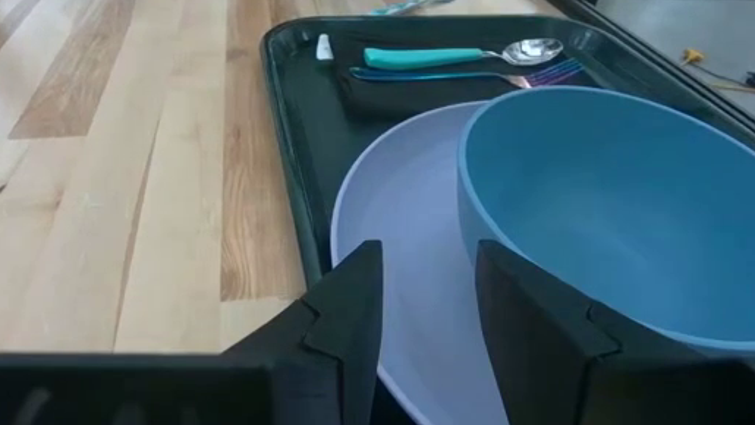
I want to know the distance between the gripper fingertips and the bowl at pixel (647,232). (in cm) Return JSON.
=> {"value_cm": 20.6}
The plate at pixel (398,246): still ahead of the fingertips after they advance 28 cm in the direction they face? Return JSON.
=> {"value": false}
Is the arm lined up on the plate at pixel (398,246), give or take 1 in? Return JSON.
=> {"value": false}
